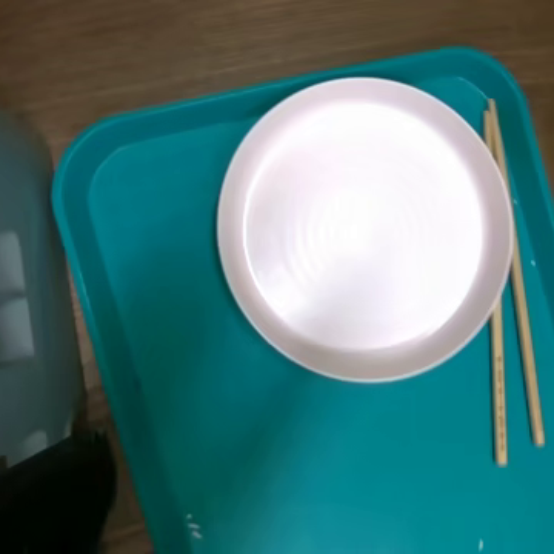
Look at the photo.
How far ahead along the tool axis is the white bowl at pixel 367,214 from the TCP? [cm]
Still 23.5 centimetres.
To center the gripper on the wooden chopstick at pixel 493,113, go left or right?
That's right.
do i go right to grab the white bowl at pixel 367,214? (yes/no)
yes
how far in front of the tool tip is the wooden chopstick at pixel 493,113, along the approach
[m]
Roughly 0.288 metres ahead of the tips.
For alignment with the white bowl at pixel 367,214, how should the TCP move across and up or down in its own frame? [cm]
The gripper should go 1.5 centimetres to the right and 3.3 centimetres down.
